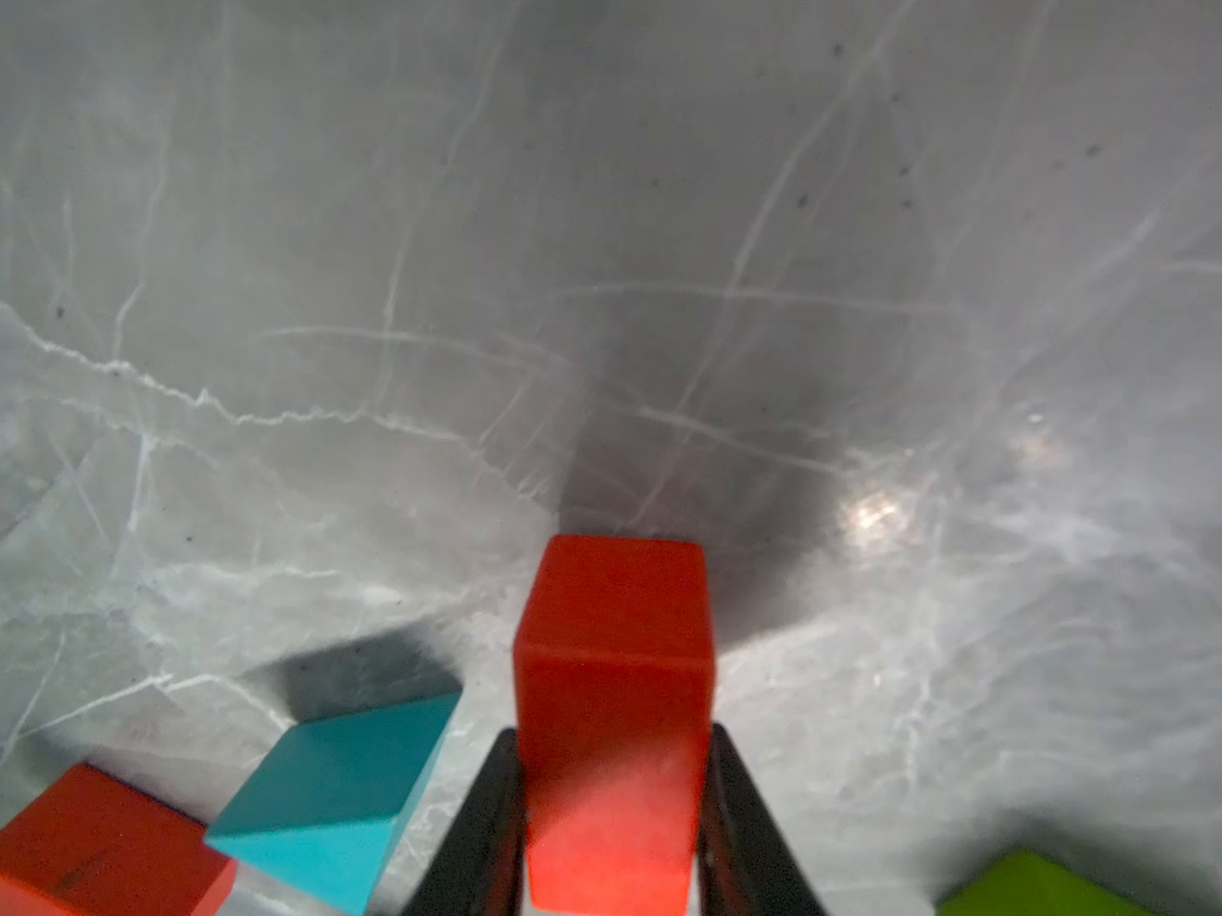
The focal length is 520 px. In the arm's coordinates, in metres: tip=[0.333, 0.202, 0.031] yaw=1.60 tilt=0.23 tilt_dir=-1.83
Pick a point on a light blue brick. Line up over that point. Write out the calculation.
Light blue brick: pixel (315, 821)
Going straight down, the gripper lands at: (590, 758)
Error right in the picture: about -0.056 m
Error up in the picture: about -0.021 m
Picture right, in the arm's axes = (cos(yaw), sin(yaw)) = (cos(1.60), sin(1.60)) = (-0.029, 1.000)
Picture up, in the arm's axes = (-sin(yaw), cos(yaw)) = (-1.000, -0.029)
Move = error right * picture right + error up * picture up = -0.056 * (-0.029, 1.000) + (-0.021) * (-1.000, -0.029) = (0.023, -0.055) m
Target = tip + move = (0.333, 0.202) + (0.023, -0.055) = (0.356, 0.147) m
Distance to move = sqrt(0.023^2 + (-0.055)^2) = 0.060 m
Lined up before moving (within 0.02 m)? 0.060 >= 0.02, so no
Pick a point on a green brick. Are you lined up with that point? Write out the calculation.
Green brick: pixel (1028, 895)
Going straight down, the gripper lands at: (590, 758)
Error right in the picture: about 0.088 m
Error up in the picture: about -0.035 m
Picture right, in the arm's axes = (cos(yaw), sin(yaw)) = (cos(1.60), sin(1.60)) = (-0.029, 1.000)
Picture up, in the arm's axes = (-sin(yaw), cos(yaw)) = (-1.000, -0.029)
Move = error right * picture right + error up * picture up = 0.088 * (-0.029, 1.000) + (-0.035) * (-1.000, -0.029) = (0.032, 0.089) m
Target = tip + move = (0.333, 0.202) + (0.032, 0.089) = (0.365, 0.291) m
Distance to move = sqrt(0.032^2 + 0.089^2) = 0.095 m
Lined up (within 0.02 m)? 0.095 >= 0.02, so no
